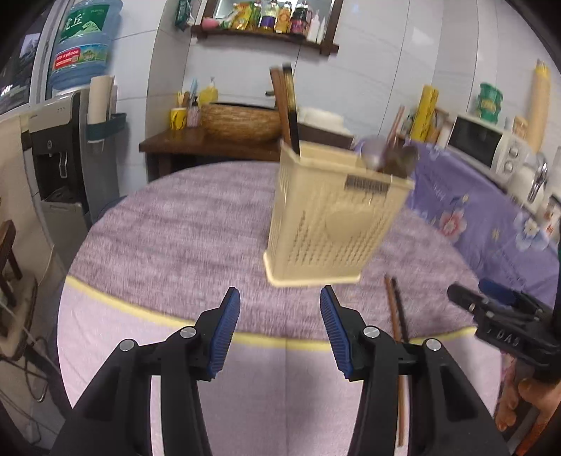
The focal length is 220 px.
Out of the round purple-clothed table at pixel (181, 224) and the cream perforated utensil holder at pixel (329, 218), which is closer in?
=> the cream perforated utensil holder
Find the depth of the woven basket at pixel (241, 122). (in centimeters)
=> ~70.7 cm
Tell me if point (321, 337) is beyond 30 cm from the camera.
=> nope
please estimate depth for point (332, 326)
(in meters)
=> ~0.094 m
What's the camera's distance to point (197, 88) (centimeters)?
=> ~94.1 cm
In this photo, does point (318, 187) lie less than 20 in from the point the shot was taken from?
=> yep
